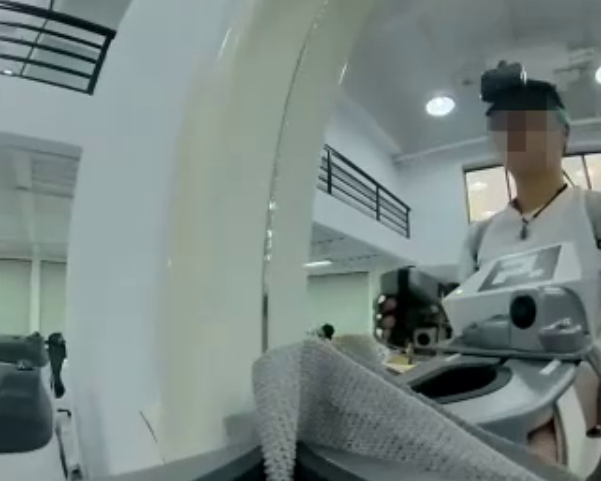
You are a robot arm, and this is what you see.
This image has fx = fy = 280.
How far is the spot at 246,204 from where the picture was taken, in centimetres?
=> It's 13.1 cm away.
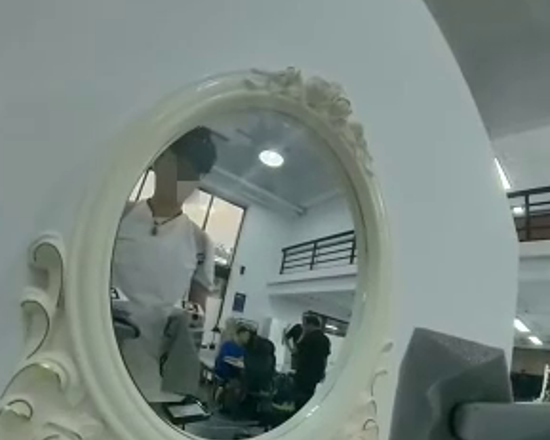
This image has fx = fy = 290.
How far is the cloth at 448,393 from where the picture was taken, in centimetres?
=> It's 12.3 cm away.
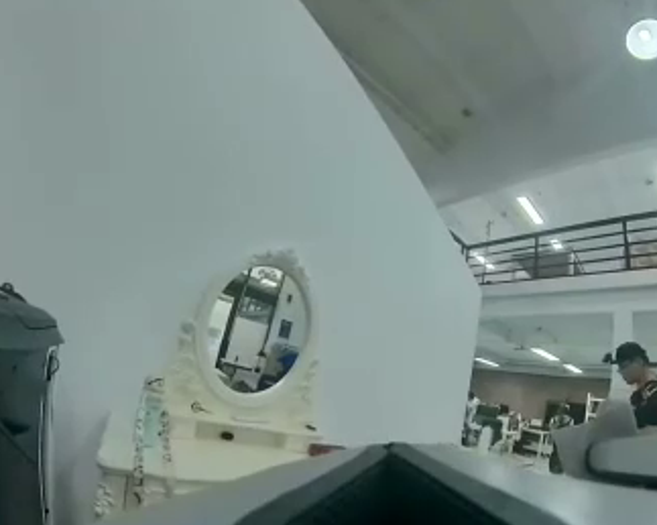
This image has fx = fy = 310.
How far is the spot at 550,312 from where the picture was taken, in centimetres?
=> It's 312.8 cm away.
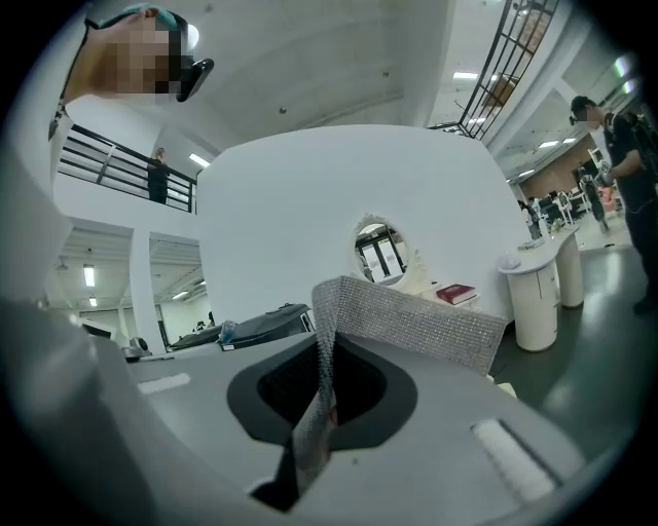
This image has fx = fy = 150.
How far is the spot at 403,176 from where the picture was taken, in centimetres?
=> It's 126.0 cm away.
